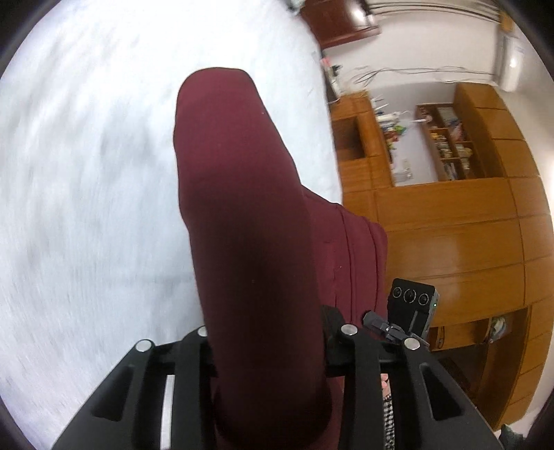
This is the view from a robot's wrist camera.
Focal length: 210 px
- How far is pixel [118, 297] from where the picture was taken? Give it in centimeters.
- 12.0 cm
- How far is pixel [149, 345] from where the picture was taken? Give it in centimeters.
- 6.4 cm
- How far is pixel [346, 334] from where the picture was taken? Give it in centimeters.
- 7.5 cm
- How far is pixel [423, 206] from where the picture was taken? Give it in centimeters.
- 143.5 cm
